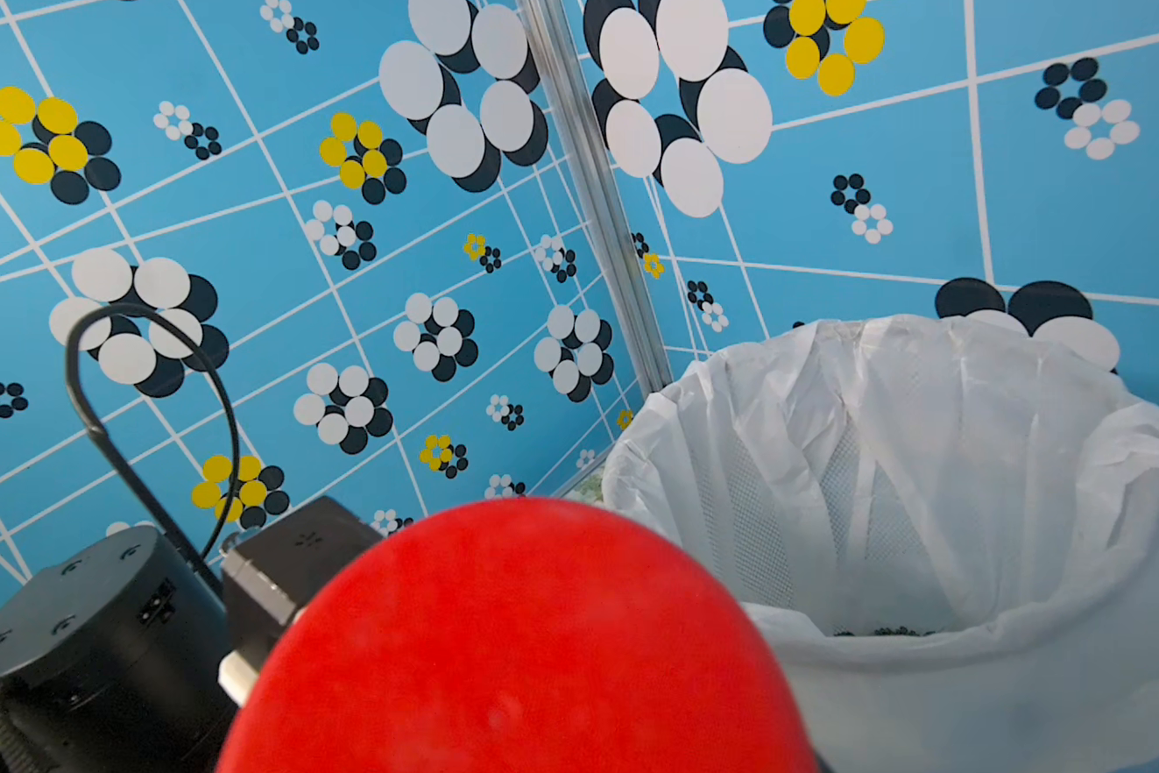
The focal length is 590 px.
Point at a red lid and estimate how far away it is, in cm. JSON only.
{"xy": [448, 762], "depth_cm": 5.9}
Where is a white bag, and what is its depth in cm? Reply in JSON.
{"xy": [915, 473], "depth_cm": 37.6}
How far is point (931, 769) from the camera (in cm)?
22.1
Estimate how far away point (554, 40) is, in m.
0.71
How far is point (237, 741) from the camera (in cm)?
6.1
